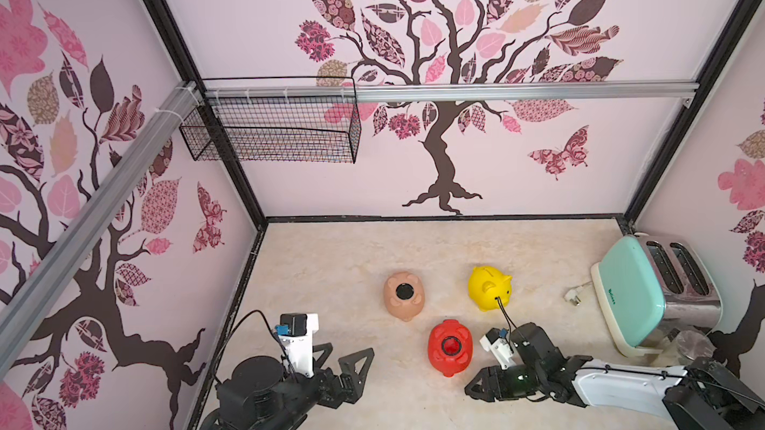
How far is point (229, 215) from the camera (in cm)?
109.3
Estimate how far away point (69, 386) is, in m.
0.61
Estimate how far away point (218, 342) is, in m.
1.01
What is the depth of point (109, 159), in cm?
68.9
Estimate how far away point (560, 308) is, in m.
1.03
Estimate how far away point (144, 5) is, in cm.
76.9
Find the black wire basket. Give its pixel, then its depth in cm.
(232, 131), 122.7 cm
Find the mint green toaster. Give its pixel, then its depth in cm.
(651, 290), 85.1 cm
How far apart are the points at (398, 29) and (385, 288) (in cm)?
58.9
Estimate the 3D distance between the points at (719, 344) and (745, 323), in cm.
10.0
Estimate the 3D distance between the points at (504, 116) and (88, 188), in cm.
88.8
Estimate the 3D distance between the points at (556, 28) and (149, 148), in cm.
86.9
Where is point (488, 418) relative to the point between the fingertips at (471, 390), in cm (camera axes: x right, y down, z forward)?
3.7, 6.2, 0.2
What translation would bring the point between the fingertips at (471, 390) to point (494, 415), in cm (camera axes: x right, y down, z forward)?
4.9, 5.6, 0.5
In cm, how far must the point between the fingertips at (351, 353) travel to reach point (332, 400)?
10.8
